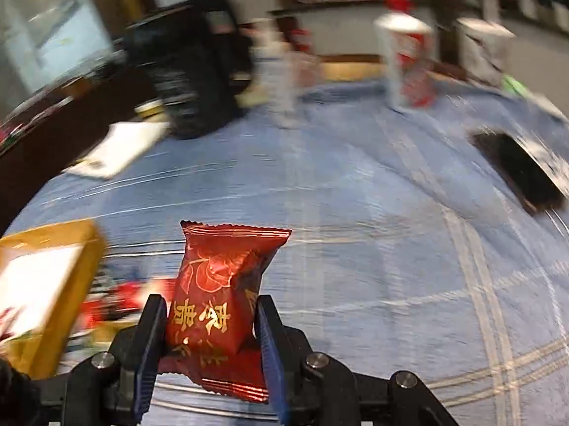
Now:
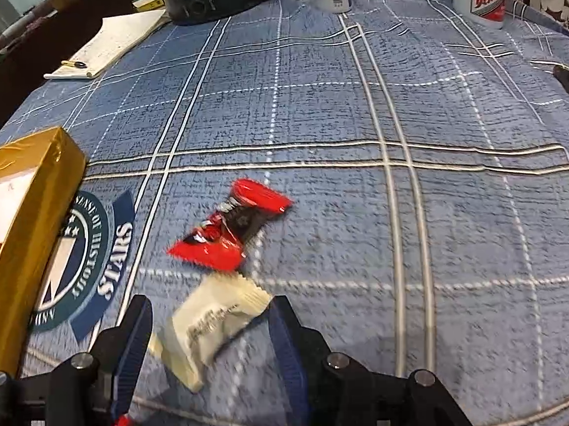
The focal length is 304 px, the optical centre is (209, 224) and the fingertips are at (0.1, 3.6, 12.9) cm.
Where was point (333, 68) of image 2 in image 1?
[278, 177]
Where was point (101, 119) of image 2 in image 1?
[117, 214]
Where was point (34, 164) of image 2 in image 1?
[65, 244]
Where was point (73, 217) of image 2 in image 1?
[96, 284]
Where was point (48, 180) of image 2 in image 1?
[82, 256]
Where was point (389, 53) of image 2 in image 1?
[317, 160]
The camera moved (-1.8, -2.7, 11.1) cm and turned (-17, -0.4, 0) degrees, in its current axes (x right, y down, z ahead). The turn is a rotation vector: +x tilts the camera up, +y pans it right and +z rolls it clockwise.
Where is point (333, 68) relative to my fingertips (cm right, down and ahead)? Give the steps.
Same point in image 1: (278, 177)
Lens distortion: too large to triangulate
Depth ≈ 20.8 cm
Right of the camera ≈ 10.0 cm
Down from the camera ≈ -12.7 cm
Offset = (right, down, depth) − fingertips = (10.0, -12.7, 20.8) − (0.1, 3.6, 12.9) = (9.9, -16.3, 7.9) cm
Would closing now pinch that exact spot? no
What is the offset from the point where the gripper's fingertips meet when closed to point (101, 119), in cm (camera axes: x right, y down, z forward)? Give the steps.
Same point in image 1: (117, 214)
Lens distortion: too large to triangulate
Depth ≈ 28.2 cm
Right of the camera ≈ -11.0 cm
Down from the camera ≈ -10.7 cm
Offset = (right, down, depth) − fingertips = (-11.0, -10.7, 28.2) − (0.1, 3.6, 12.9) = (-11.1, -14.3, 15.3) cm
Would closing now pinch that exact spot? no
